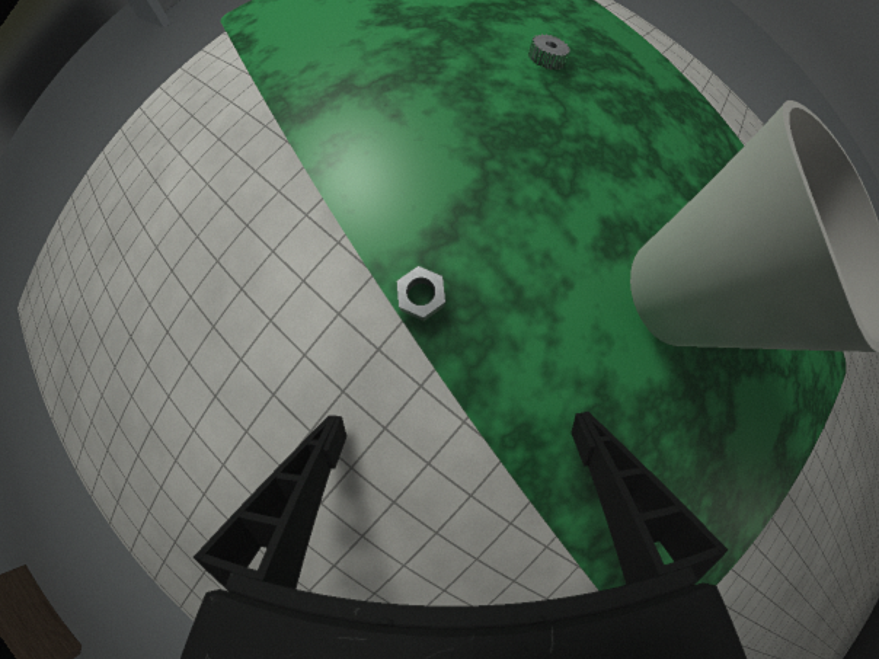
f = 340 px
Q1. how far in front of the tool tip is the spot at [556, 108], along the approach
Round it.
A1. 11 centimeters.

Q2. What three-part shift, in the hand's frame, reaches the cup near [772, 252]? Round it.
A2. Right 9 centimeters, up 9 centimeters, back 4 centimeters.

Q3. Operator check: the gear near [547, 54] left or right of TCP?
A3. Right.

Q4. Across and up/down, how far is the nut near [416, 280] from where the TCP is pointing? Round it.
A4. Left 2 centimeters, up 5 centimeters.

Q5. Which gripper-frame move puts the fingers right at the spot at [737, 437]? Round it.
A5. Right 17 centimeters, down 3 centimeters, forward 1 centimeter.

Q6. What left-right and up-down translation of the end effector aligns it with the spot at [165, 102], leaving depth alone? Round it.
A6. Left 23 centimeters, up 19 centimeters.

Q7. Is the spot at [556, 108] leftwards compared to the claw? Answer yes or no.
A7. No.

